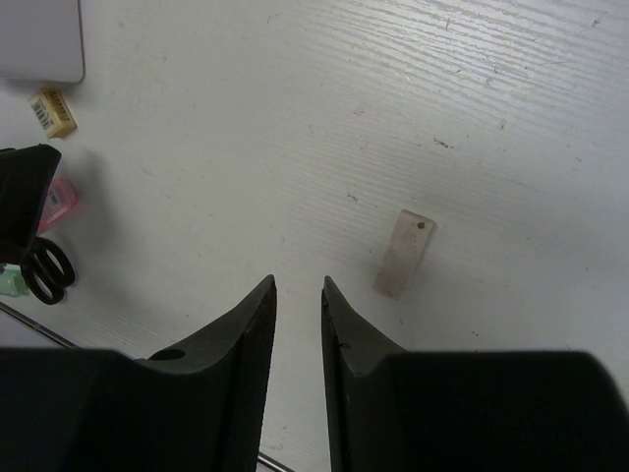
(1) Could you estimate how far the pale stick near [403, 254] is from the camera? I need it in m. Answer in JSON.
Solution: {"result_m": 0.231}
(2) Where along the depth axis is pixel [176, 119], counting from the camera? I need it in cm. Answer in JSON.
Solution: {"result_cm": 27.0}
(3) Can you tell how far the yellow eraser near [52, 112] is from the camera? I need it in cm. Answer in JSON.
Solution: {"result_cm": 29.2}
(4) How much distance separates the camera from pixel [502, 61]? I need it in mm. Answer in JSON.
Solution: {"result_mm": 194}
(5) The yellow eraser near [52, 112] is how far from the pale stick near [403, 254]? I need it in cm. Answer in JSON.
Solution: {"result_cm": 28.2}
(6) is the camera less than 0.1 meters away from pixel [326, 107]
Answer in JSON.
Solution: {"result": false}
